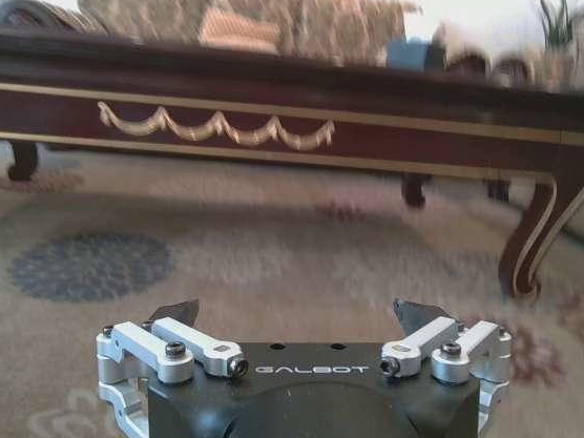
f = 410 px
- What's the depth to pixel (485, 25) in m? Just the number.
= 2.84
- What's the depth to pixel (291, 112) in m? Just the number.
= 0.81
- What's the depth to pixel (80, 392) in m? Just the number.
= 0.61
